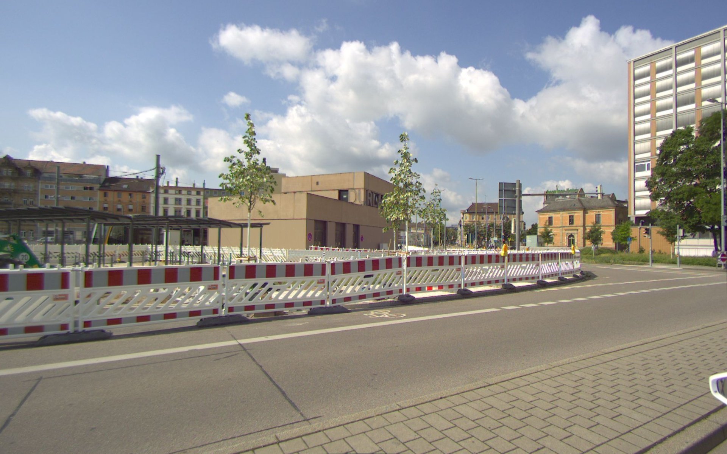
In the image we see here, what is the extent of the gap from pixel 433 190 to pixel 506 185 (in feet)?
18.2

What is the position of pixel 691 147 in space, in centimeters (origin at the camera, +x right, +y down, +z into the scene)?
(3826, -926, 4378)

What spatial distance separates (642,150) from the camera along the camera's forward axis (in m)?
73.6

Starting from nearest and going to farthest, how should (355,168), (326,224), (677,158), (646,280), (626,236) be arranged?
(646,280)
(326,224)
(355,168)
(677,158)
(626,236)

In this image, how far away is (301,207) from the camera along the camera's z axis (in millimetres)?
25190

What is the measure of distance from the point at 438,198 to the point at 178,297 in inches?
890

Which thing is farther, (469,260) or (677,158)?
(677,158)

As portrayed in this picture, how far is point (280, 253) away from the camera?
21879 millimetres

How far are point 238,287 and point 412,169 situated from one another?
8.93m

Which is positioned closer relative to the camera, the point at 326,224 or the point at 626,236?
the point at 326,224

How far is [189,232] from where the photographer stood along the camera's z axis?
106 feet

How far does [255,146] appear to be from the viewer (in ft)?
44.0

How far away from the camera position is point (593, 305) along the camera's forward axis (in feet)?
27.3

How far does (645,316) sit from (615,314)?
0.51 metres

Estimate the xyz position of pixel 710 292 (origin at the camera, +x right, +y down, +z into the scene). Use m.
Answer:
(9.60, 1.69, 10.39)

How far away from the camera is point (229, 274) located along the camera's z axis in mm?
7033

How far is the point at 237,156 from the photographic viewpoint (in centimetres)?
1290

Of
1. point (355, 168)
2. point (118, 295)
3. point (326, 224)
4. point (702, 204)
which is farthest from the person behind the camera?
point (702, 204)

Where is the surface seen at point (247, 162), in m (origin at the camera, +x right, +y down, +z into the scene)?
(-4.14, -2.27, 12.98)

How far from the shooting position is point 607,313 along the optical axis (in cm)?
747

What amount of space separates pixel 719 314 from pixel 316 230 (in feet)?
74.7

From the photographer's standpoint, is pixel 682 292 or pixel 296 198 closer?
pixel 682 292

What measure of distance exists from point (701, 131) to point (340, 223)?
164ft
